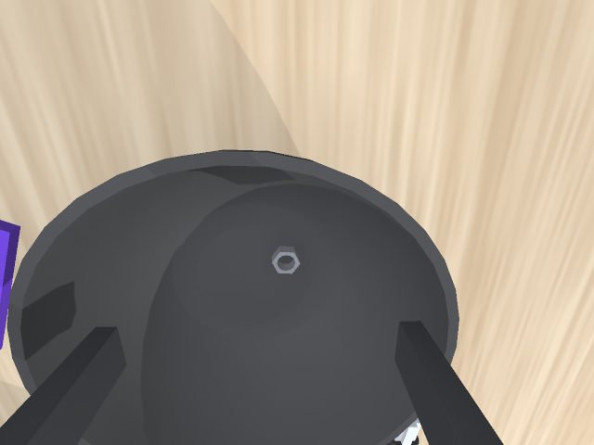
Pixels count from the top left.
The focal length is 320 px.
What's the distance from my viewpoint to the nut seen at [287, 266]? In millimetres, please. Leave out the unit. 129
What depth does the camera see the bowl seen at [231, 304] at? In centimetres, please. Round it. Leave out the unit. 14
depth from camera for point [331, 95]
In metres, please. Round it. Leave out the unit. 0.11
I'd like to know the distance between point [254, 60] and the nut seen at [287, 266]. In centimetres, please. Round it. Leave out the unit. 8
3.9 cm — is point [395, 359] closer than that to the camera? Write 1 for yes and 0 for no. 0
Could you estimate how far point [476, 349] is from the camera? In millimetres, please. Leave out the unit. 165
